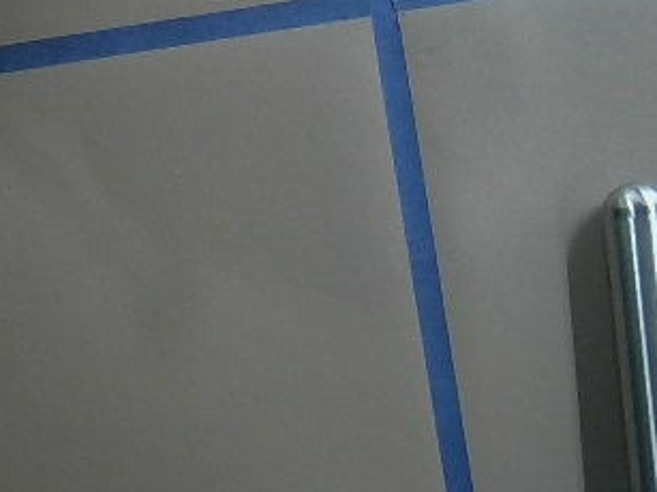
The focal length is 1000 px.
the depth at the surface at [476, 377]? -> Along the camera's viewing axis, the surface at [476, 377] is 357 mm out.
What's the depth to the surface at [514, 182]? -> Seen from the camera, the surface at [514, 182] lies at a depth of 355 mm.
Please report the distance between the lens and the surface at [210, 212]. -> Looking through the camera, the surface at [210, 212] is about 359 mm away.
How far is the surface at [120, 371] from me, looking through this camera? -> Relative to the camera, the surface at [120, 371] sits at a depth of 360 mm.
